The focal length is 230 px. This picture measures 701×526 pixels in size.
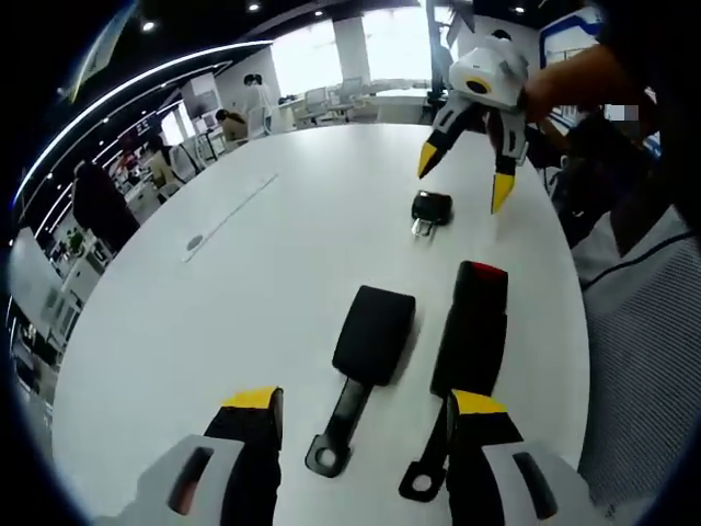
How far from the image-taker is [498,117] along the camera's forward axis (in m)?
0.19

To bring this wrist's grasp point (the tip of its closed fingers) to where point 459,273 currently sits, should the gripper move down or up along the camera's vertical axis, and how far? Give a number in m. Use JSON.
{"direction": "up", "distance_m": 0.066}

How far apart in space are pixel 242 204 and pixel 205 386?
0.35m

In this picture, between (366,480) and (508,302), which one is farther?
(508,302)

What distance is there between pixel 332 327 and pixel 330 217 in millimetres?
174

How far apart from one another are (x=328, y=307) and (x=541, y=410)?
0.23 metres

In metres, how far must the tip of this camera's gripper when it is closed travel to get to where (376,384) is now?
0.06

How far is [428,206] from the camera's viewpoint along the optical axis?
27.9cm

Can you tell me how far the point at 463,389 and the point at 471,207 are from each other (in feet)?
0.87

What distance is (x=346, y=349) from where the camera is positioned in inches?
6.75

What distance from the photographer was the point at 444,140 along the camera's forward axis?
0.734 ft

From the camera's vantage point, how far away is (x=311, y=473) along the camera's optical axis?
0.13 metres

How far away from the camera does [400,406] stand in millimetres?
164

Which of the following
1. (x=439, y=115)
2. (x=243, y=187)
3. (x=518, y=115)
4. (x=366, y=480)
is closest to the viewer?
(x=366, y=480)

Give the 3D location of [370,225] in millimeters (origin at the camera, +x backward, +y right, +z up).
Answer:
(-302, 12, 74)

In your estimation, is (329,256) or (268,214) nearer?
(329,256)

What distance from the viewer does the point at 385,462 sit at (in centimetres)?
13.6

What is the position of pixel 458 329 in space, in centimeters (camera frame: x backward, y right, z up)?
(-16.4, 7.3, -3.6)

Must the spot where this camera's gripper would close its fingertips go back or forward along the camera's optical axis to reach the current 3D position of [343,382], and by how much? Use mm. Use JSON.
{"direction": "forward", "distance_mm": 65}

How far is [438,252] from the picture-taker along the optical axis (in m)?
0.26

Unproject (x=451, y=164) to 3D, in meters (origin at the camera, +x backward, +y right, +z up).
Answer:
(-0.404, 0.181, 0.235)

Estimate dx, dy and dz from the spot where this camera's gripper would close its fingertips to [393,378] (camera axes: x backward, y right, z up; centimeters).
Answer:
(-6.3, 2.3, -2.1)

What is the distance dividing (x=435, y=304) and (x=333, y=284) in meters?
0.11

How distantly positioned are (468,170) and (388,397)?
0.42 m

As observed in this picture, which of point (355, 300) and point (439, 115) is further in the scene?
point (439, 115)

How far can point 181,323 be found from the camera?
237 mm

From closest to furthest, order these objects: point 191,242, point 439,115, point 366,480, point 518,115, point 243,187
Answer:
point 366,480, point 518,115, point 439,115, point 191,242, point 243,187
